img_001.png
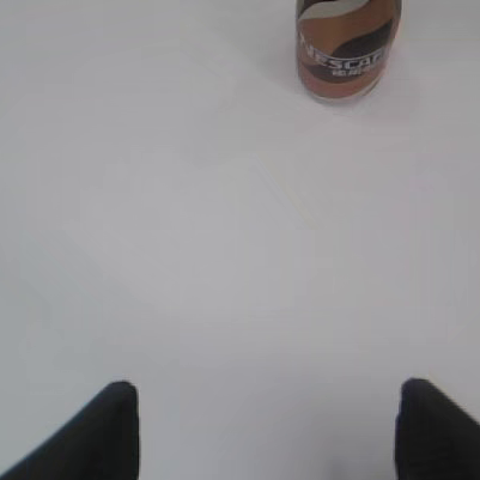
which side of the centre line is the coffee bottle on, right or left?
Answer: right
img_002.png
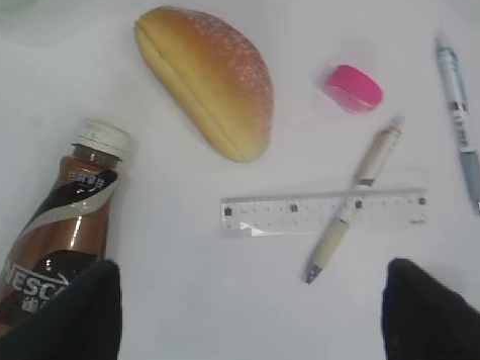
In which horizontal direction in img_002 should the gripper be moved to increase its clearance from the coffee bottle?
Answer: right
